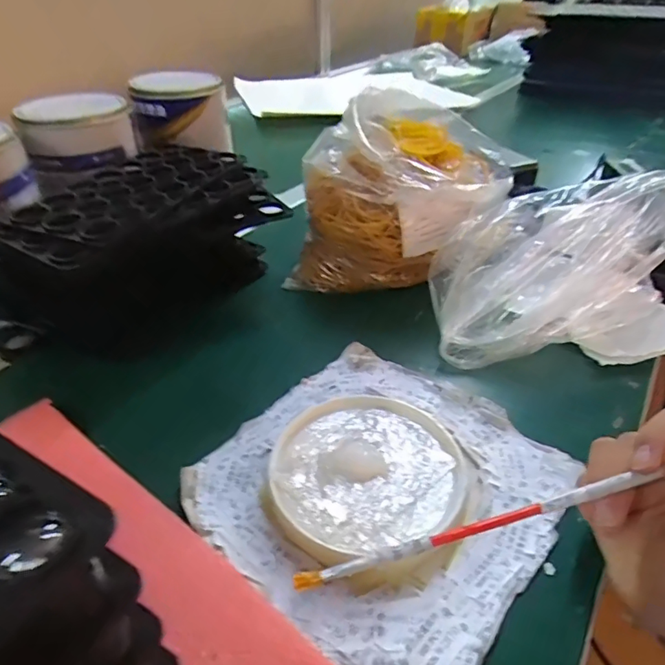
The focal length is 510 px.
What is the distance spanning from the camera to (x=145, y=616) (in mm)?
199

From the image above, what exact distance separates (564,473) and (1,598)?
0.308 meters

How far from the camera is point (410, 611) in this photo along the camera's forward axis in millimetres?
261

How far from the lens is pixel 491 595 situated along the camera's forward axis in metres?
0.269

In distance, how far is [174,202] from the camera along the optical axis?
15.65 inches

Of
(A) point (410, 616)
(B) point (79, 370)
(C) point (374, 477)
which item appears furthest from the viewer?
(B) point (79, 370)

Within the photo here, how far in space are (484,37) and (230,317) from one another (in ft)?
5.054

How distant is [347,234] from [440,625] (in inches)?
12.51

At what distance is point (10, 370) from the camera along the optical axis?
37.4cm

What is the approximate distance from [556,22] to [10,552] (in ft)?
4.674

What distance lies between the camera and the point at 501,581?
27.5 cm

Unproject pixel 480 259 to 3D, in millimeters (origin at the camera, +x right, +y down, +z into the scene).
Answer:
(131, -65, 450)

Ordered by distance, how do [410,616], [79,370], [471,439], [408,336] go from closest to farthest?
[410,616]
[471,439]
[79,370]
[408,336]

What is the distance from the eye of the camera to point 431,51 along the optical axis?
146.2 centimetres

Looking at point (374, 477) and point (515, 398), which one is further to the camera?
point (515, 398)

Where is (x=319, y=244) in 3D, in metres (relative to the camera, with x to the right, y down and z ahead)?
(-0.013, -0.087, 0.502)

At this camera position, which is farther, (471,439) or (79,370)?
(79,370)

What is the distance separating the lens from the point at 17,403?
0.376 m

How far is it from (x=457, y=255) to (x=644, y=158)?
0.712 metres

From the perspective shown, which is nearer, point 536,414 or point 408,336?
point 536,414

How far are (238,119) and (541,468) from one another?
0.919 m

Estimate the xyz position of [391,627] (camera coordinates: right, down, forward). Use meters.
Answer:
(0.030, 0.149, 0.255)

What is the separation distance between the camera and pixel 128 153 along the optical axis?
51.3cm
